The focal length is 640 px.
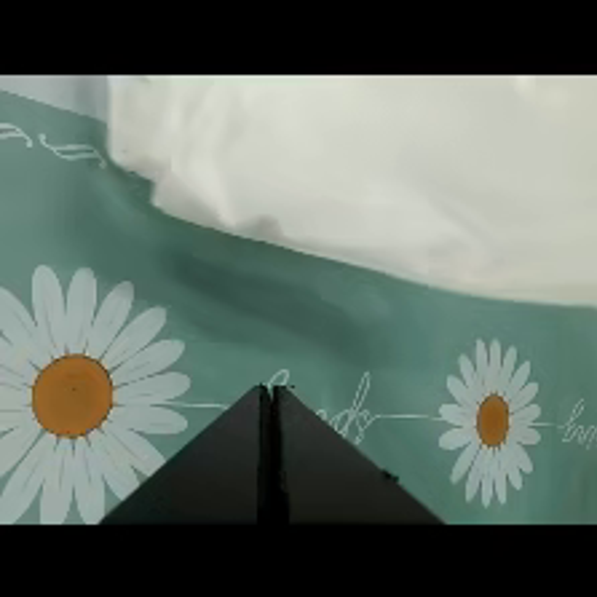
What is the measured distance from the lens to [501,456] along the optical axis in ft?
1.594

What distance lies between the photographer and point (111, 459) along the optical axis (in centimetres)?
30.0

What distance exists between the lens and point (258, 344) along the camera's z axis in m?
0.356

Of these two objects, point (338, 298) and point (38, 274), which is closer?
point (38, 274)

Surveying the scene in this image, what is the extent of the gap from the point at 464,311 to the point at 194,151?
234 millimetres

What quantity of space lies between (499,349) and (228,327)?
9.43 inches

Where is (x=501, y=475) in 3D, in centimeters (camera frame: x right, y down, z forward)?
(15.2, 13.3, 48.4)

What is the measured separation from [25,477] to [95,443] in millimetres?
33

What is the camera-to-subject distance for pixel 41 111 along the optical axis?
11.40 inches

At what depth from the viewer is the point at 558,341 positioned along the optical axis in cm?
53.8

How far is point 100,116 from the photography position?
306 millimetres

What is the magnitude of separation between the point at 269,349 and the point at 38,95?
0.567ft

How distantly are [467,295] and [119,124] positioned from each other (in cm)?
27.4

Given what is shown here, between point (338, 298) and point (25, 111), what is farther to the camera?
point (338, 298)

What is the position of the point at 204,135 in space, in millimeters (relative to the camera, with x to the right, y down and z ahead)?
(-49, -86, 340)

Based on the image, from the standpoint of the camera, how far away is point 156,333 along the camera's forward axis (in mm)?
319

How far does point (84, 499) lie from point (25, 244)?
11.9 cm

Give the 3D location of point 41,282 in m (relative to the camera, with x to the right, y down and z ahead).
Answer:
(-0.115, -0.007, 0.286)

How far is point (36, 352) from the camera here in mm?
282

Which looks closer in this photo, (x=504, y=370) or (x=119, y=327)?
(x=119, y=327)

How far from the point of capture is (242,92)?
355 mm
